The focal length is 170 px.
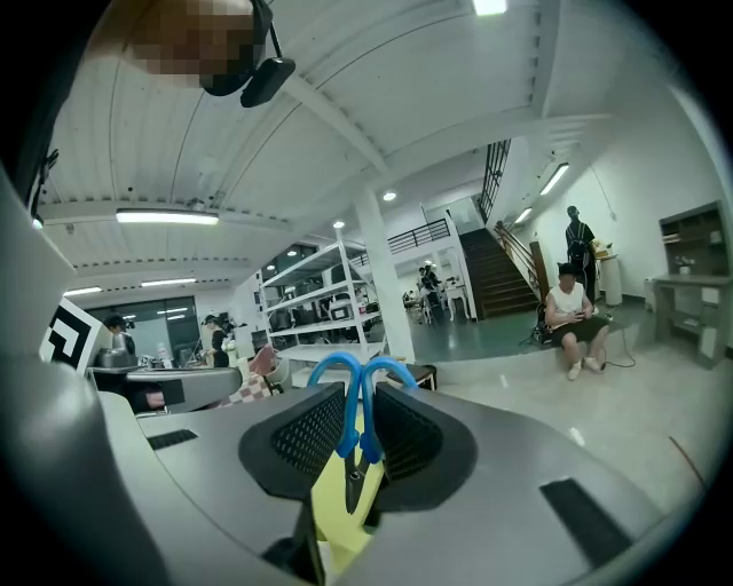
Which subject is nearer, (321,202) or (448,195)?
(321,202)

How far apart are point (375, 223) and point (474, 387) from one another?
215.4 centimetres

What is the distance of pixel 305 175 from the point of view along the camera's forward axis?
1.778 metres

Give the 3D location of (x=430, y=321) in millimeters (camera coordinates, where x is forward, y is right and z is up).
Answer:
(3810, 1534, -581)

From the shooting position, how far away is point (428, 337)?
2.820m

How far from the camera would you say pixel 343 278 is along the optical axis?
6.325ft

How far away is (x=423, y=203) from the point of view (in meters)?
6.301

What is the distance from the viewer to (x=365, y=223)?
2.018 m

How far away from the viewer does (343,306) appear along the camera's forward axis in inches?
77.41

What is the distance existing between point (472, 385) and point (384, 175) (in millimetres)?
2612

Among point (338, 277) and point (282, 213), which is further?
point (282, 213)

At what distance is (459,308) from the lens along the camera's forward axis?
4.023m

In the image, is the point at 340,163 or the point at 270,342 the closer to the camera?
the point at 340,163

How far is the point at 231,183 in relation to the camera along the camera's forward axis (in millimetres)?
1440

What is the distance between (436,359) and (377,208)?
2.012 meters

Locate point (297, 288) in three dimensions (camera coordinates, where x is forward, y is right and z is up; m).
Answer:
(2.308, -0.921, 0.096)

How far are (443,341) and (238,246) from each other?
13.102ft

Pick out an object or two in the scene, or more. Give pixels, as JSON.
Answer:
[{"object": "staircase", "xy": [504, 269]}, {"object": "seated person", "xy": [569, 315]}]
